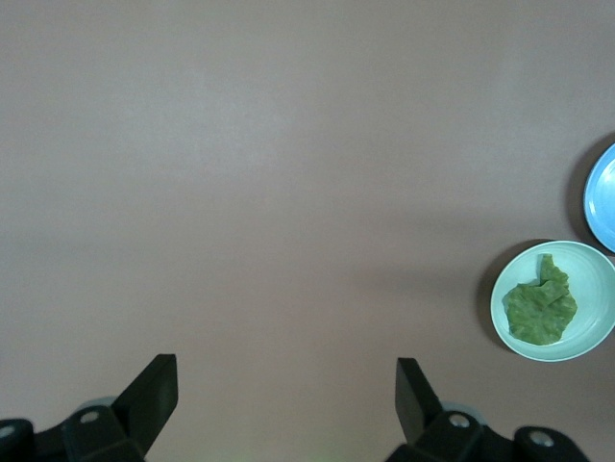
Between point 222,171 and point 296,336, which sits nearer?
point 222,171

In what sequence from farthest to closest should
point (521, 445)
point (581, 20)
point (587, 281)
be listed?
point (587, 281), point (581, 20), point (521, 445)

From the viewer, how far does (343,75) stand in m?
0.560

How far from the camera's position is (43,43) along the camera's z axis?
57.6cm

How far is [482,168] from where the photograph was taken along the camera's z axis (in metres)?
0.572

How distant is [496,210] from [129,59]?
2.031 feet

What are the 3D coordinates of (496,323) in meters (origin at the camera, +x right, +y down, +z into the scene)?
(0.298, 0.142, 0.594)

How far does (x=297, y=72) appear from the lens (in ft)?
1.846

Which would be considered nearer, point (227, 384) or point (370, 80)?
point (370, 80)

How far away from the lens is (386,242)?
60.0cm

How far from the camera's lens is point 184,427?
2.241ft

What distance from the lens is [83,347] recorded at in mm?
666

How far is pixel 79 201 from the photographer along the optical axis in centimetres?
61.8

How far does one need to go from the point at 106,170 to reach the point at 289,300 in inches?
14.57

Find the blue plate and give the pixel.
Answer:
[602, 207]

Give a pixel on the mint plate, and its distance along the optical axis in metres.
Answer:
(592, 279), 0.582 metres

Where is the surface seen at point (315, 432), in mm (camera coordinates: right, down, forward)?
(9, 356, 669)

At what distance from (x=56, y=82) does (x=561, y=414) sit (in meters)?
1.002

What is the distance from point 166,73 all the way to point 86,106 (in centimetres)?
14.4

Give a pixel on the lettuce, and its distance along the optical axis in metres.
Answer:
[540, 310], 0.592 metres
